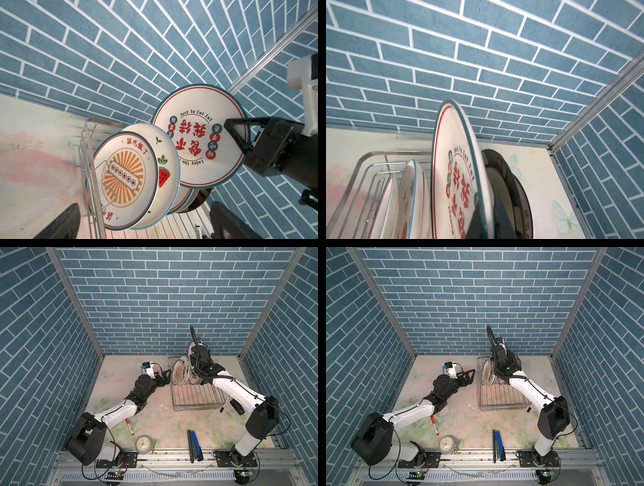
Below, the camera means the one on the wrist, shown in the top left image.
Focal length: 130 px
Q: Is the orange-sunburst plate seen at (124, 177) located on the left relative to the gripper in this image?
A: Yes.
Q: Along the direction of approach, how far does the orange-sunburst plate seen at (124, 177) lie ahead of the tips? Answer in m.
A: 0.152 m.
